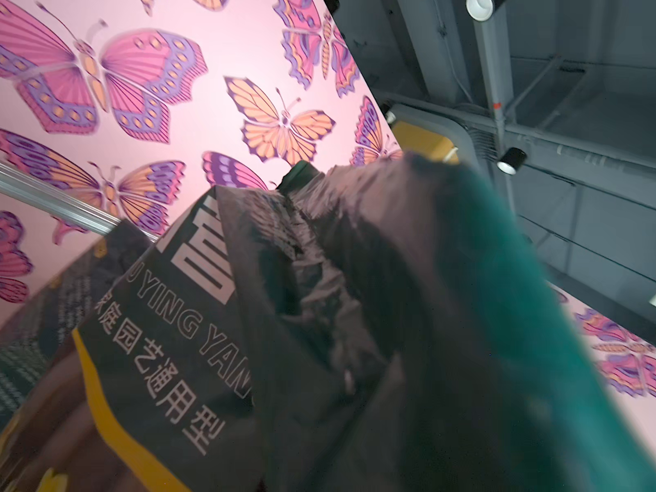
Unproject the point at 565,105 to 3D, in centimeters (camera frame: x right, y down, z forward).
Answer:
(170.2, -95.0, 205.2)

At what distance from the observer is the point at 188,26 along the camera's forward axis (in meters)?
0.414

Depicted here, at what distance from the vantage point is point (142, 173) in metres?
0.466

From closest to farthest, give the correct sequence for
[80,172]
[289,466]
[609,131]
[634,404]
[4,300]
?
1. [289,466]
2. [80,172]
3. [4,300]
4. [634,404]
5. [609,131]

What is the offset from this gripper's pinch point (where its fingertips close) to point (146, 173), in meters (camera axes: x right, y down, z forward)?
(-0.316, -0.170, 0.374)

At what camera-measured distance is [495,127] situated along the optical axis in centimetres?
210.2

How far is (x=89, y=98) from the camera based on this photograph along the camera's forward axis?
1.262 feet

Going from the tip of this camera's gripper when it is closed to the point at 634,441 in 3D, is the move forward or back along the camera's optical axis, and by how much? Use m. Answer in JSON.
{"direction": "back", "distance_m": 0.039}

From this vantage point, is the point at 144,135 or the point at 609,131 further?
the point at 609,131

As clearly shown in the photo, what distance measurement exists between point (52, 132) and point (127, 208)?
0.141 metres

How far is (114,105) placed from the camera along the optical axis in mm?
405

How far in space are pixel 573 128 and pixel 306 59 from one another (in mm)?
2304

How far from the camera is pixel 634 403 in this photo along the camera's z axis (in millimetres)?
583

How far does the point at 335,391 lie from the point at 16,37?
1.778 ft

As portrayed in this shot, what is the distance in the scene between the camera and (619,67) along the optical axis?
1815mm

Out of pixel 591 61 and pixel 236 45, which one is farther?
pixel 591 61

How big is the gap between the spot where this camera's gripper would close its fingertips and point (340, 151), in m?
0.638

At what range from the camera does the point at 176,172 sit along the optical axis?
0.497 metres

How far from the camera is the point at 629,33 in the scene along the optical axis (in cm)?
165.1

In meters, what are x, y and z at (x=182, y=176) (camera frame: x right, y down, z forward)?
(-0.276, -0.122, 0.506)

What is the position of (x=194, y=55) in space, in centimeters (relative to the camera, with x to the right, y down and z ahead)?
(-21.9, -29.2, 43.4)

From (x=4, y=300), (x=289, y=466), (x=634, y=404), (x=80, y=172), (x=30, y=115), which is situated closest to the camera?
(x=289, y=466)

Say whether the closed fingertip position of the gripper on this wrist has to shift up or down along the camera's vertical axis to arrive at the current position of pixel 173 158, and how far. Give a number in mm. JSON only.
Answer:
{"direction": "up", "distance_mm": 197}

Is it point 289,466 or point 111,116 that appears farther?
point 111,116

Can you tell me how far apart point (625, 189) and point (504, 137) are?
2.541 feet

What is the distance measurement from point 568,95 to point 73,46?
2.738m

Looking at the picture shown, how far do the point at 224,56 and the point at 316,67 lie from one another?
0.182 meters
